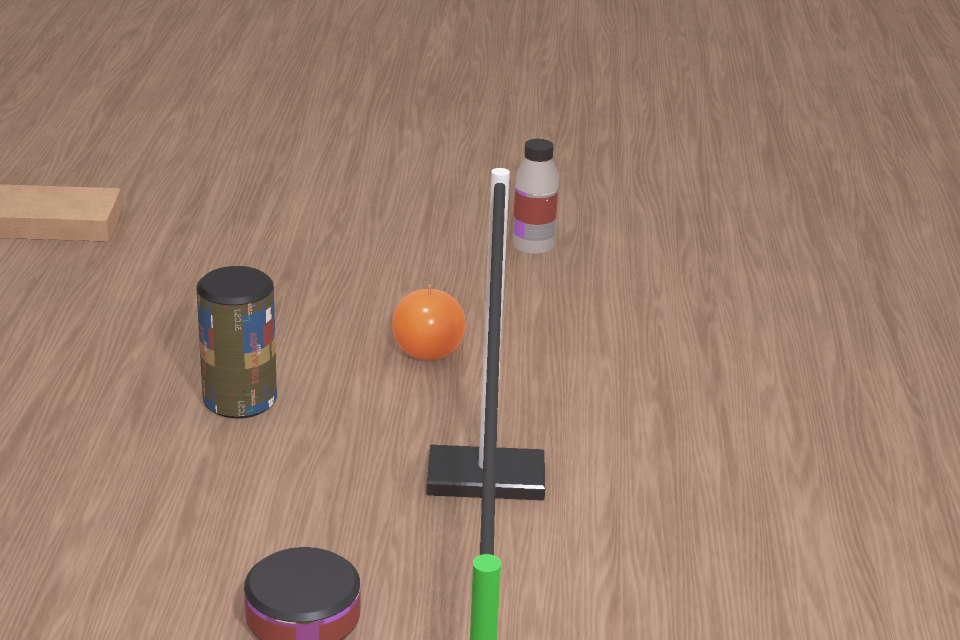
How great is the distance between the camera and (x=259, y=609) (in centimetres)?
117.9

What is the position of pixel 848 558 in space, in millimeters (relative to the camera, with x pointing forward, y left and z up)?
(1307, -294, -190)

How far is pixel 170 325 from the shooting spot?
5.204 feet

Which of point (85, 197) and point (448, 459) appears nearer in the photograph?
point (448, 459)

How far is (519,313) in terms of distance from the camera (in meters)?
1.63

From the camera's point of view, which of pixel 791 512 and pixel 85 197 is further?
pixel 85 197

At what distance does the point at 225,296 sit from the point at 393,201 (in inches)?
18.94

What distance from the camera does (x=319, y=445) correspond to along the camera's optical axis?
1418 millimetres

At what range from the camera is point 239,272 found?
1429 millimetres

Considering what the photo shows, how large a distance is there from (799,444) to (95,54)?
1193 mm

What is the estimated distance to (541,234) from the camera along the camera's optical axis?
68.32 inches

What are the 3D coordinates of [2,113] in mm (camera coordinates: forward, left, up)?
(2018, 587, 254)

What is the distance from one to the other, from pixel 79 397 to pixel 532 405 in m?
0.41

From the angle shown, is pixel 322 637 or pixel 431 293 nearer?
pixel 322 637

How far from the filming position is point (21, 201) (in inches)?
68.89

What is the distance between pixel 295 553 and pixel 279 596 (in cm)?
5.1

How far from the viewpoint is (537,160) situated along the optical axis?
1700 millimetres

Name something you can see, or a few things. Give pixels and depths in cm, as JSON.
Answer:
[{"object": "can", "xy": [302, 596], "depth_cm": 118.8}]
